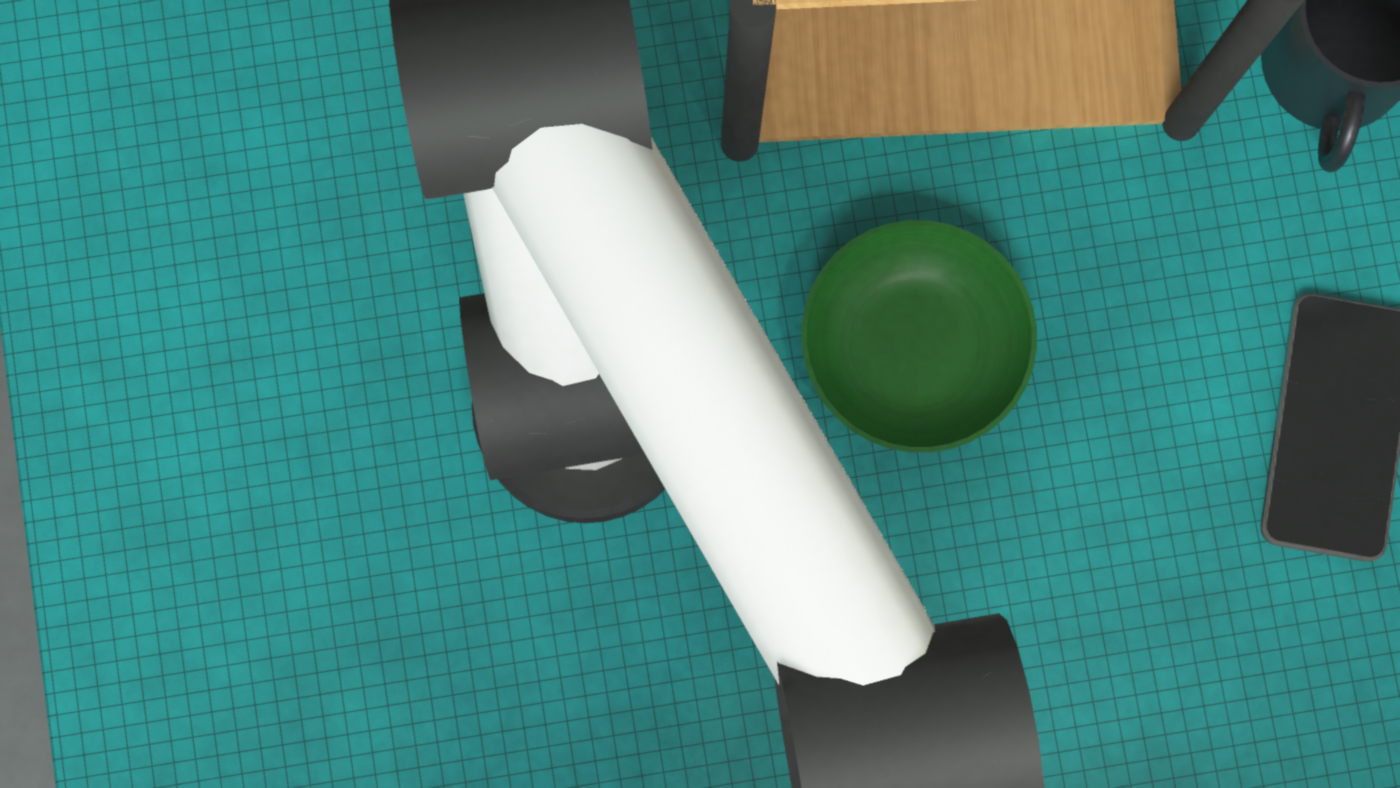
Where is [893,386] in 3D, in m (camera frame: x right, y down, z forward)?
(0.107, -0.004, 1.360)

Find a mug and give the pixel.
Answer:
(1322, 85)

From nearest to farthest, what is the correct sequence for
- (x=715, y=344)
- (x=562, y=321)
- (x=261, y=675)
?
(x=715, y=344)
(x=562, y=321)
(x=261, y=675)

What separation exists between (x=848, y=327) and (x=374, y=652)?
31.5cm

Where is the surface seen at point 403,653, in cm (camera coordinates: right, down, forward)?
(-16.1, 14.1, 133.9)

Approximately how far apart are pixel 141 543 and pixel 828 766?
0.492m

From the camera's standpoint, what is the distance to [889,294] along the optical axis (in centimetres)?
136.8

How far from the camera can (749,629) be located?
106.1 centimetres

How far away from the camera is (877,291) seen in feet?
4.486

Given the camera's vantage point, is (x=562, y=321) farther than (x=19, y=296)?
No

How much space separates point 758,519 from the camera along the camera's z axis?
103.4cm

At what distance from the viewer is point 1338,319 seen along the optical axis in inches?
53.69

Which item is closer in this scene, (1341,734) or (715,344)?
(715,344)

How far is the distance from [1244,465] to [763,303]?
0.920ft

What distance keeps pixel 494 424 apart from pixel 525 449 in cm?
2.2

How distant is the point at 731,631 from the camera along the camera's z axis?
1.342m

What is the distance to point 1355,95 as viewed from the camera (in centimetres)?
131.3

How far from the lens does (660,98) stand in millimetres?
1388
